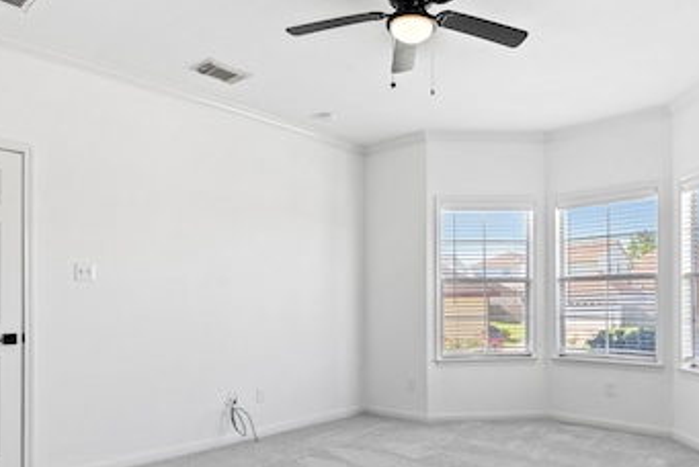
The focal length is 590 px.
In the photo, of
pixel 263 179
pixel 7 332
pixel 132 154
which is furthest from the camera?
pixel 263 179

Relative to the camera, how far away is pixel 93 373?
13.6 ft

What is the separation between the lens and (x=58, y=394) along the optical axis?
399cm

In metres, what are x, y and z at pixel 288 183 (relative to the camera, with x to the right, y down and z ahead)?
(-0.53, -0.43, 5.59)

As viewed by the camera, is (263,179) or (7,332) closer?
(7,332)

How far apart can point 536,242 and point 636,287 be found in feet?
3.42

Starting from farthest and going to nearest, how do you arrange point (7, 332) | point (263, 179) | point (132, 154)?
point (263, 179), point (132, 154), point (7, 332)

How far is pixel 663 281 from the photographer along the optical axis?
4.80 meters

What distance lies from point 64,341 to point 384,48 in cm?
284

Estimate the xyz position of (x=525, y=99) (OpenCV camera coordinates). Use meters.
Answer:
(1.44, -1.06, 4.78)

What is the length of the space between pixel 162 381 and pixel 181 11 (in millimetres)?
2564

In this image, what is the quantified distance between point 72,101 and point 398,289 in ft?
10.4

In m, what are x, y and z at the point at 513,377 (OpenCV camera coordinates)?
(1.62, 1.42, 5.53)

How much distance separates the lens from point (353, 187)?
6.22 meters

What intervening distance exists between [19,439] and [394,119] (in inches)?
147

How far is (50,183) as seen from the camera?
4.11 metres

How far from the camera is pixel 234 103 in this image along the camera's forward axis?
16.7 feet

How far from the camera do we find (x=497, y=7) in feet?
11.0

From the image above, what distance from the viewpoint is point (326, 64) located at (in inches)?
167

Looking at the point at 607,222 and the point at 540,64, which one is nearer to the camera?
the point at 540,64

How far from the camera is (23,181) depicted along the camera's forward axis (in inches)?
157

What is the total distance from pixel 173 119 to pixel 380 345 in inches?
111

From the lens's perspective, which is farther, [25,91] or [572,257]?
[572,257]
